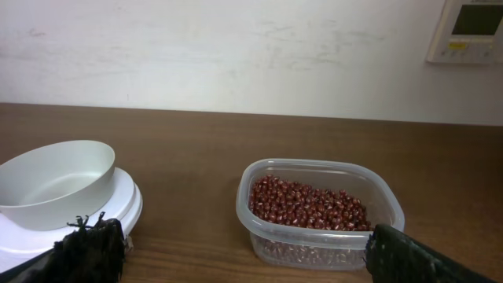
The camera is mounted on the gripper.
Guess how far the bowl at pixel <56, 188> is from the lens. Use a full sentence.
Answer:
In camera coordinates, the bowl at pixel <56, 188> has a depth of 31.1 centimetres.
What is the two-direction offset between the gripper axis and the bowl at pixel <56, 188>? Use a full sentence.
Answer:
The alignment correction needed for the bowl at pixel <56, 188> in the tool frame is 23.8 centimetres to the left and 11.1 centimetres down.
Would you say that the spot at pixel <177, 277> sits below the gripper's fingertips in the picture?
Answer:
Yes.
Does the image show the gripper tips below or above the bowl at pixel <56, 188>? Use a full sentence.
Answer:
The gripper tips appear below the bowl at pixel <56, 188> in the image.
